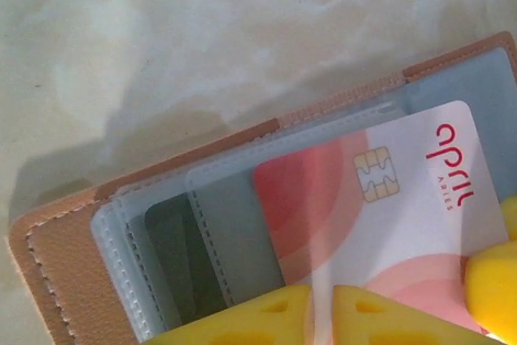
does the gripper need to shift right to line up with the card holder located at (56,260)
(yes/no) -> No
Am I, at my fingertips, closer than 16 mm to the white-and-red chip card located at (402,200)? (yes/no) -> No
